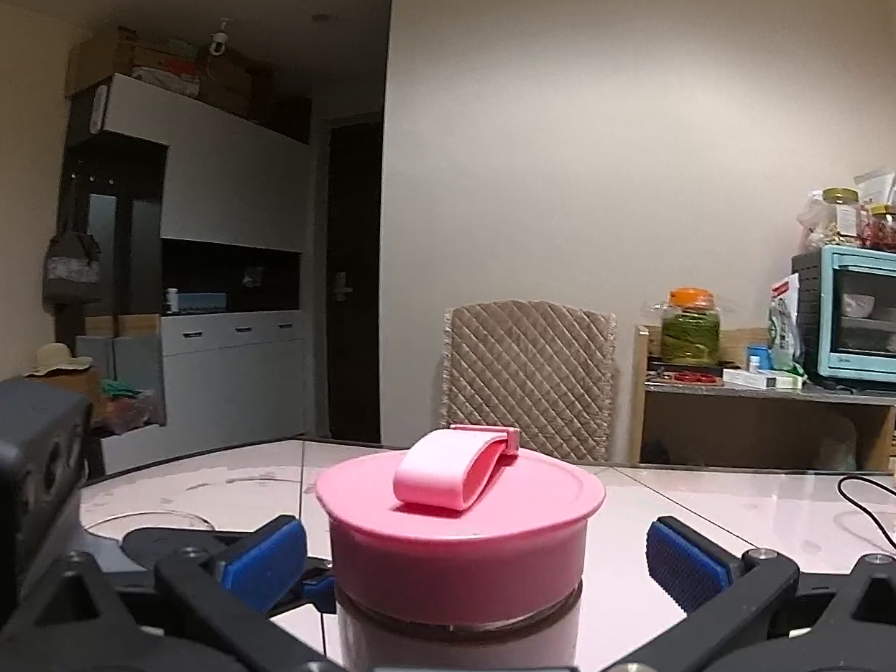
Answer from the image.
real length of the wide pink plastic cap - 81 mm.
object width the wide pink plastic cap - 57 mm.
